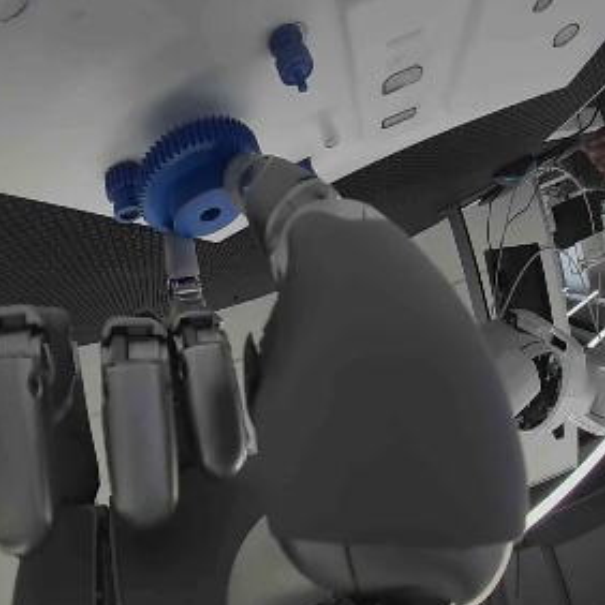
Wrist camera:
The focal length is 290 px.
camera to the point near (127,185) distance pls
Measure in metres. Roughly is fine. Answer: 0.13 meters or so.
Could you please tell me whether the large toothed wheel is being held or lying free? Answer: Held by the robot hand
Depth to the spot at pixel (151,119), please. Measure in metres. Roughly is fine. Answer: 0.11 meters or so.
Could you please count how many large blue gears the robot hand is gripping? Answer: The robot hand is gripping one large blue gear.
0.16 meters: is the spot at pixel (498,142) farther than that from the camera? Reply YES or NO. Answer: YES
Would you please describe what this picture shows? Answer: A grey robotic hand is gripping a large blue gear beside a white surface with other blue parts on it, with cables and equipment in the background.
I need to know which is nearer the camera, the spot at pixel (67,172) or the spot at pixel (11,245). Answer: The spot at pixel (67,172) is closer.
